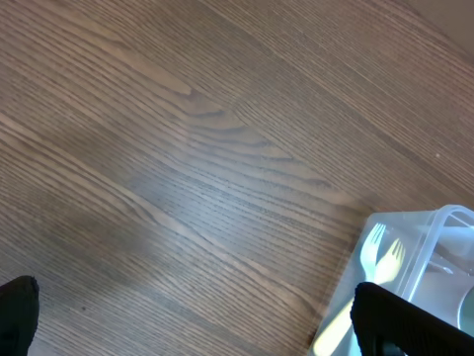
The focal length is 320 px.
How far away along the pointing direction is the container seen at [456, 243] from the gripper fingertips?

About 8.0 in, forward only.

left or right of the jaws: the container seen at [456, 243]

I'm going with right.

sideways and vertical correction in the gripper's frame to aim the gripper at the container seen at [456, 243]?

You'd move 10.8 in right and 5.4 in down.

